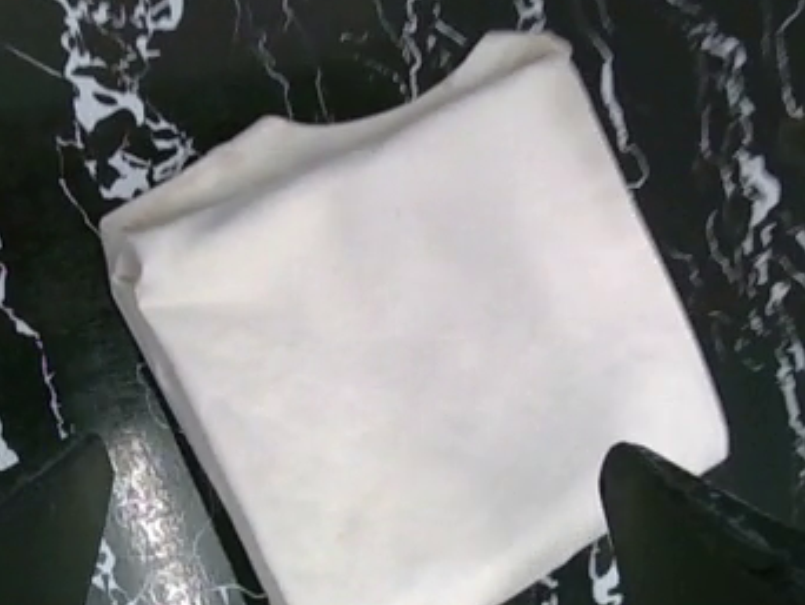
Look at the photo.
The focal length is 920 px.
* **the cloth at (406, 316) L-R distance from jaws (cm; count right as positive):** +1.8
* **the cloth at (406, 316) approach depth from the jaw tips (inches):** 7.0
